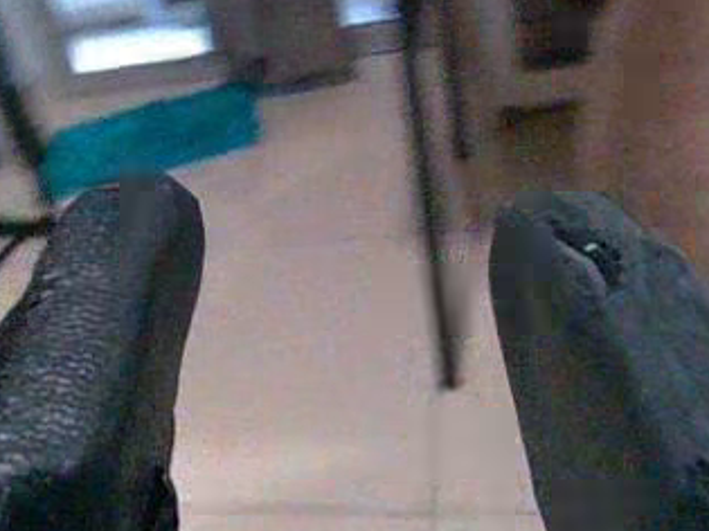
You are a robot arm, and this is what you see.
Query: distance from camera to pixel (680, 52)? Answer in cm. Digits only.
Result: 55.6
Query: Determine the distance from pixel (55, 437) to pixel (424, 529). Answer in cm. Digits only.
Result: 104.8
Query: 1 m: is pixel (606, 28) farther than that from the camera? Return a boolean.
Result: false
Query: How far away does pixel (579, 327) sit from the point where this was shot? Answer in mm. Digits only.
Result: 78
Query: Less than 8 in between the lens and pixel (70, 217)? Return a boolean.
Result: true
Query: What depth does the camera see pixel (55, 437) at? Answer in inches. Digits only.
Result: 2.4
